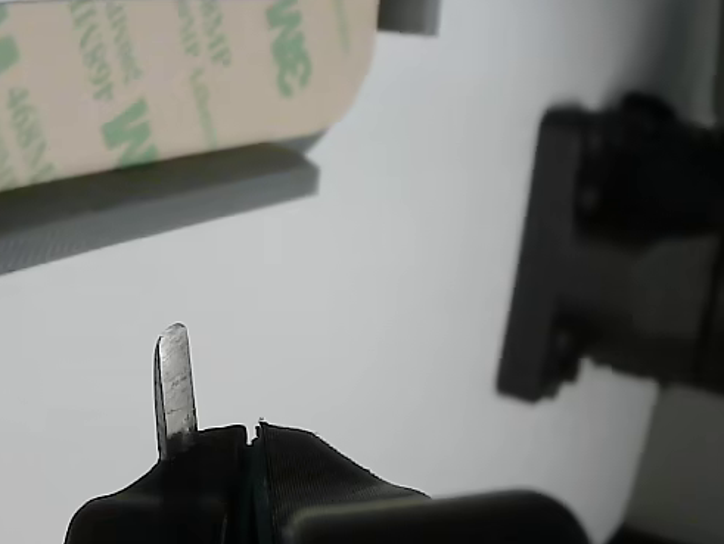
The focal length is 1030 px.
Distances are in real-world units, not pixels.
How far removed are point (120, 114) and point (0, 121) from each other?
0.101ft

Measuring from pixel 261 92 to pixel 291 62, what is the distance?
0.037 ft

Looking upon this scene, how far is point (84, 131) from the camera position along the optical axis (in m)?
0.177

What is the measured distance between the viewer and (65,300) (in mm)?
200

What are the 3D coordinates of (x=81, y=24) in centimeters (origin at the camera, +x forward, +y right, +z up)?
(16.8, -4.9, 4.3)

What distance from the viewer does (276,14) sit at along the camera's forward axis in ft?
0.713

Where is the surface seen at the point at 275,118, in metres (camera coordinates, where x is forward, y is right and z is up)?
(0.227, -0.020, 0.034)

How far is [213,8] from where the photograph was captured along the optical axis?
0.651 ft

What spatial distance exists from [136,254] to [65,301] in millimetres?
21

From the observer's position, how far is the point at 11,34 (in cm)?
15.4

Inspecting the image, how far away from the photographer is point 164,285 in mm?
226

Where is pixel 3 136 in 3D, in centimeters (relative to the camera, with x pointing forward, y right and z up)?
(15.9, -6.0, 2.3)

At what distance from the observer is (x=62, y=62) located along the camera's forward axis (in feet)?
0.545

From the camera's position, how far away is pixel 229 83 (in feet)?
0.690

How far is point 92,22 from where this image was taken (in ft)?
0.557
